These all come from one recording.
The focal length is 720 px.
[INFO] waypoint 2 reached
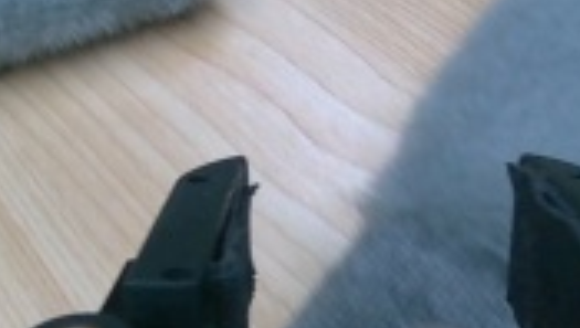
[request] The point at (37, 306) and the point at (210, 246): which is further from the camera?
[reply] point at (37, 306)
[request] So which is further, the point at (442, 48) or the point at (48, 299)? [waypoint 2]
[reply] point at (442, 48)
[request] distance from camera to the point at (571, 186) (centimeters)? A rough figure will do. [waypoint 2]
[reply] 9
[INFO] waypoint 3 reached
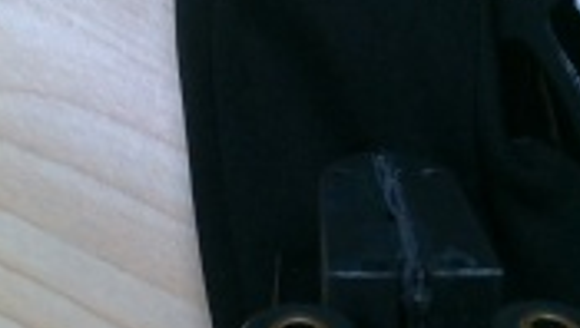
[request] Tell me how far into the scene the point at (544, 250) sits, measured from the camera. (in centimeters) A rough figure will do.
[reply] 11
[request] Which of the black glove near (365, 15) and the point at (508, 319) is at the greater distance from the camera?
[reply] black glove near (365, 15)
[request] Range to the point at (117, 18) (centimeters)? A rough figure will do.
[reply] 14
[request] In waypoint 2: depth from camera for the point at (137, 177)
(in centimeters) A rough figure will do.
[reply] 18
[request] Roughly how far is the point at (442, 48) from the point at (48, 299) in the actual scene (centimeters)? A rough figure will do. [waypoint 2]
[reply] 12
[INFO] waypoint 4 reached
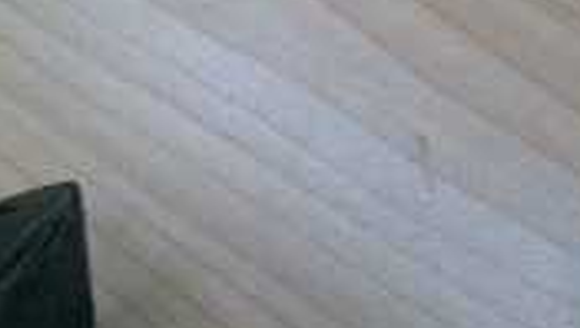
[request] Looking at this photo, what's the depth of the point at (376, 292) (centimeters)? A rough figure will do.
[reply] 10
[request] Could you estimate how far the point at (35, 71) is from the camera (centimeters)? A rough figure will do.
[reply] 12
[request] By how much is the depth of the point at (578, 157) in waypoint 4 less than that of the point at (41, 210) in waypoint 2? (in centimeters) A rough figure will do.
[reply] 7
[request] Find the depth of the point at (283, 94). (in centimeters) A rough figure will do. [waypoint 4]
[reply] 12
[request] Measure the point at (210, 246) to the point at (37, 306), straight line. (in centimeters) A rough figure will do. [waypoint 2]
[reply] 10
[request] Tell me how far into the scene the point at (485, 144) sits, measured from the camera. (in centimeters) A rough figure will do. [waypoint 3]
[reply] 12
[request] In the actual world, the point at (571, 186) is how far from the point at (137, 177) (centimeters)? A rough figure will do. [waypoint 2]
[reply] 12
